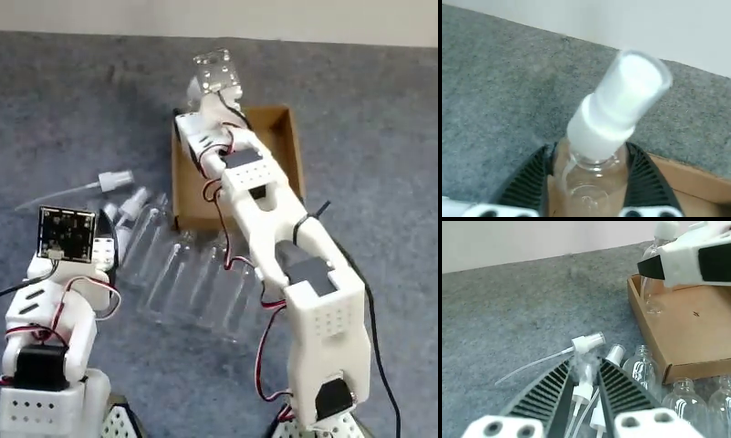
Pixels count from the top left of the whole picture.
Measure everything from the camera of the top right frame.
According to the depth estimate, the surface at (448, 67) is 27.0 centimeters from the camera.
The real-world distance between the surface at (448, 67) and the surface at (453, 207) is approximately 19.0 centimeters.
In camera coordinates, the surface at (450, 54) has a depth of 28.5 centimeters.
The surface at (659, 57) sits 27.4 centimeters from the camera.
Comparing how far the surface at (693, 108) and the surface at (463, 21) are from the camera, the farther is the surface at (463, 21).
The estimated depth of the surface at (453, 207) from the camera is 16.2 centimeters.
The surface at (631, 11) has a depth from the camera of 24.3 centimeters.
